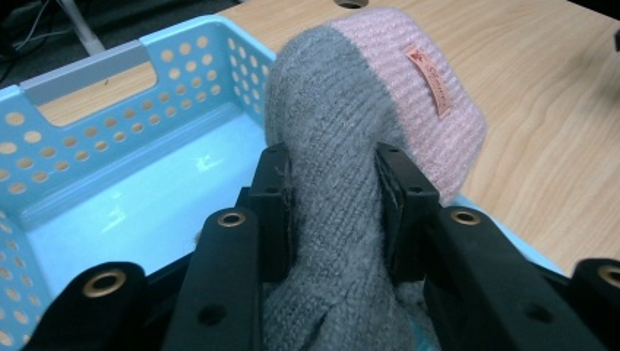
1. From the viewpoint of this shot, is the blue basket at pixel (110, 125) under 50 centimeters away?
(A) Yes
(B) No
A
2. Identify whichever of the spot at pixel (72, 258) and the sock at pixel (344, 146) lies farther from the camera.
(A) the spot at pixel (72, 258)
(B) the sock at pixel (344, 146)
A
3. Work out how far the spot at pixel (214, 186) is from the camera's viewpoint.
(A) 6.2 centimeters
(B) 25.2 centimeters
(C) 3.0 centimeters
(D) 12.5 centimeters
B
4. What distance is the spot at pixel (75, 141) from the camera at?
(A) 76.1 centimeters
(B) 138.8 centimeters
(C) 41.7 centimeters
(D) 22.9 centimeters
D
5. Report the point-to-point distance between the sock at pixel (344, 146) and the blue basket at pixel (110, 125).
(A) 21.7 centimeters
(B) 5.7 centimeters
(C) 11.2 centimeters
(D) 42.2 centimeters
A
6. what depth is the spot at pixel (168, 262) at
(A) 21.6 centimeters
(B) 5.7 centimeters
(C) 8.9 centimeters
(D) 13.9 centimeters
A
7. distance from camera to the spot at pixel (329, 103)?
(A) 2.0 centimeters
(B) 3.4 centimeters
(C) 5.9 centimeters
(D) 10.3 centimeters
D
